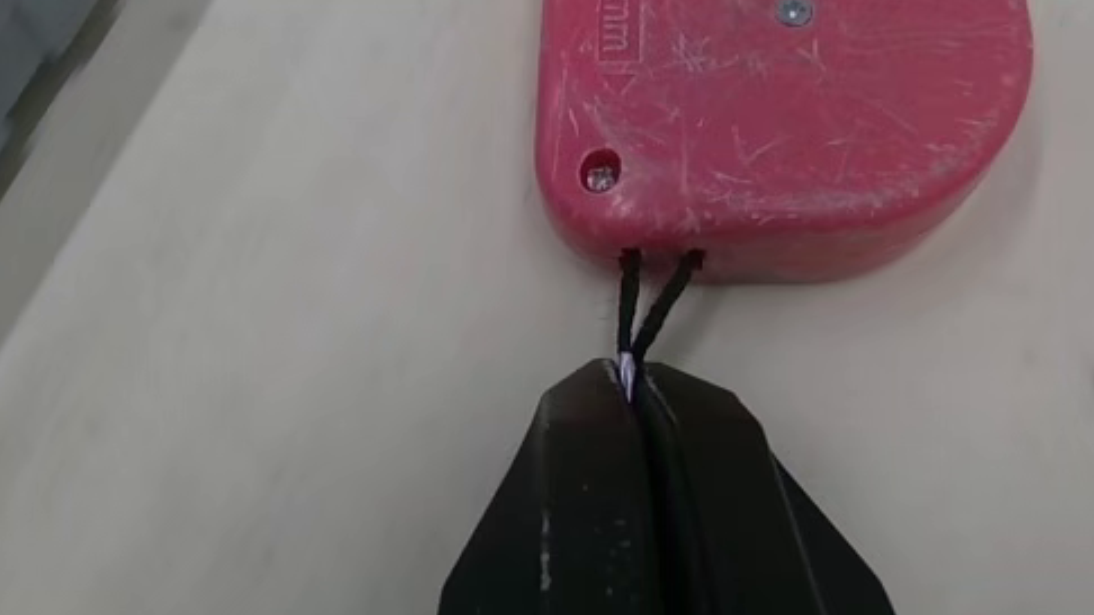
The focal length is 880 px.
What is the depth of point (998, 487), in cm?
9.8
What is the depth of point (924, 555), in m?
0.096
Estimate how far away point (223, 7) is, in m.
0.127
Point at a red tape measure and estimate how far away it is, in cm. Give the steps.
Position in the image: (782, 46)
Edges: (540, 61), (1031, 56)
Apparent size = sqrt((1031 - 540)^2 + (61 - 56)^2) = 491 px
Physical size: about 5.6 cm
Depth = focal length * physical size / apparent size = 880 * 5.6 / 491 = 10.0 cm
